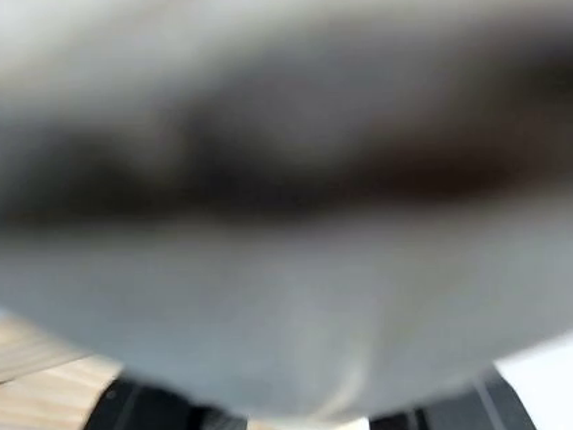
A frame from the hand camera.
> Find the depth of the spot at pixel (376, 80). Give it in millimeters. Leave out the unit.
41
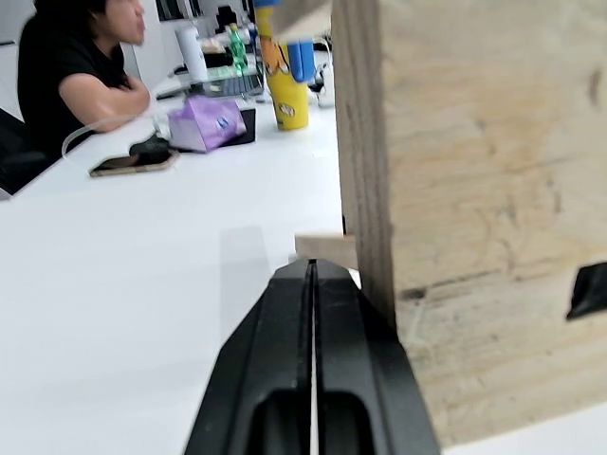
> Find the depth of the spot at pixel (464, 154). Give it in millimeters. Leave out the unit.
58
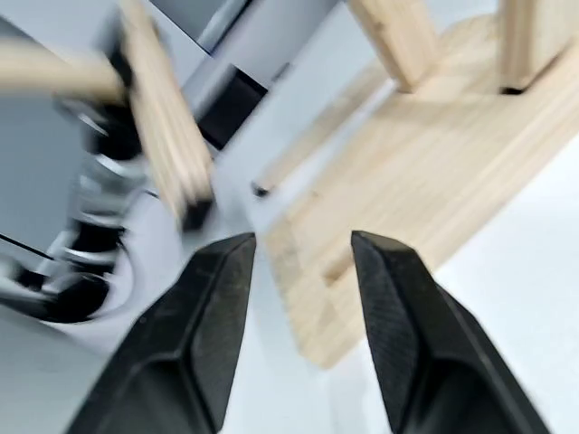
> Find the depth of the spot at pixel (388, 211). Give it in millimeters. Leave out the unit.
177
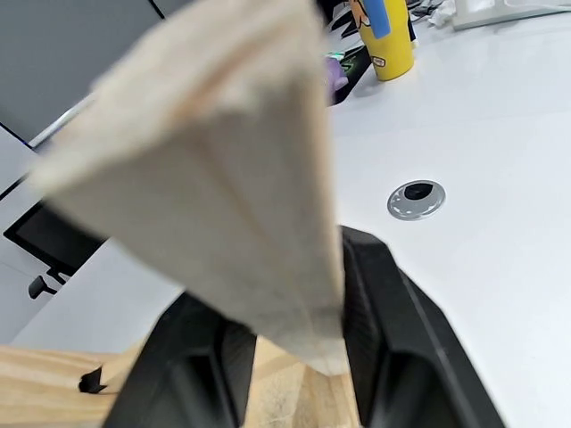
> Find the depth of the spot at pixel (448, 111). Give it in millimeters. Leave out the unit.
289
